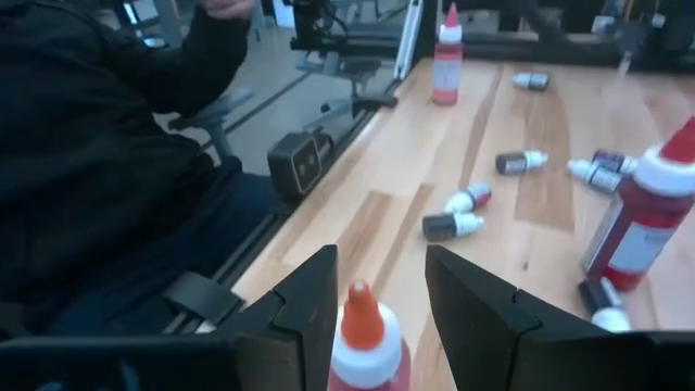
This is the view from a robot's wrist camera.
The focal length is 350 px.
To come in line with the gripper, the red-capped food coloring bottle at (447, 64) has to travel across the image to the left.
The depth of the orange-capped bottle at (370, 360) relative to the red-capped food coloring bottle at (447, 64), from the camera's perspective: closer.
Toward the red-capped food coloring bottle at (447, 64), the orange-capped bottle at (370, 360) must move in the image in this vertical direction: up.
